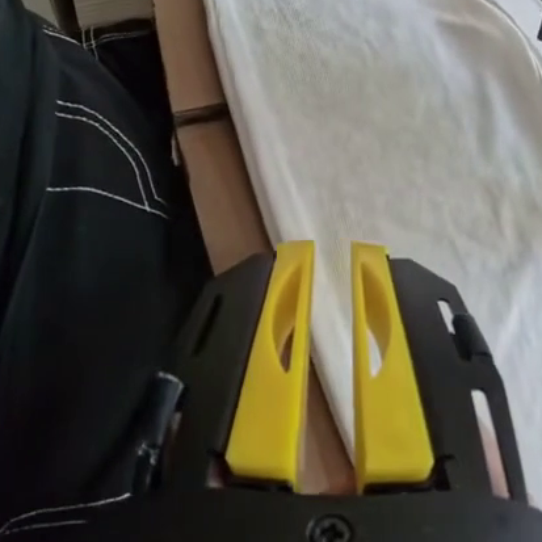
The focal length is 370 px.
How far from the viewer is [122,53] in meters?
0.297

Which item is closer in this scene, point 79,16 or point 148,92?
point 148,92

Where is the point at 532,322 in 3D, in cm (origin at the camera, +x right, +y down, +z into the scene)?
(21.9, 4.7, 26.0)

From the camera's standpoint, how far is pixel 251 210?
260 millimetres

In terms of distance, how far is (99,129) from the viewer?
231mm

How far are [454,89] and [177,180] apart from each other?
0.907ft

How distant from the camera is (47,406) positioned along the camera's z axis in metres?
0.179

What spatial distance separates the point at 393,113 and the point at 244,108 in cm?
13.0

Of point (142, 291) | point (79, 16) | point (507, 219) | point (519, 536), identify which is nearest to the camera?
point (519, 536)

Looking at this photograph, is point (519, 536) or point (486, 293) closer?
point (519, 536)

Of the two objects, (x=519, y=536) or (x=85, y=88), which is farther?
(x=85, y=88)

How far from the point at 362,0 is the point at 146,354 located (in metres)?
0.390

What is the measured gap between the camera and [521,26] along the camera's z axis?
1.278 feet

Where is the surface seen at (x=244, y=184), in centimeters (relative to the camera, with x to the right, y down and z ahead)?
(-2.0, -6.2, 26.5)

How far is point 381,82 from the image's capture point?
0.972ft

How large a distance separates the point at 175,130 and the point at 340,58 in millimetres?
161

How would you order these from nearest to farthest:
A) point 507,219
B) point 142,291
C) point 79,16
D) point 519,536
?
1. point 519,536
2. point 142,291
3. point 507,219
4. point 79,16

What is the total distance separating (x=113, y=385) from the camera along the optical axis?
206 mm

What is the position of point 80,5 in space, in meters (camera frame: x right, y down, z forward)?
(-0.587, -0.738, 0.834)

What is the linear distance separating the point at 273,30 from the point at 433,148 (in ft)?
0.594

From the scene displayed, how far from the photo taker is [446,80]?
30.8 centimetres

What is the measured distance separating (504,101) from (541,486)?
1.245 feet

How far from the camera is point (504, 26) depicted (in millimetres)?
314
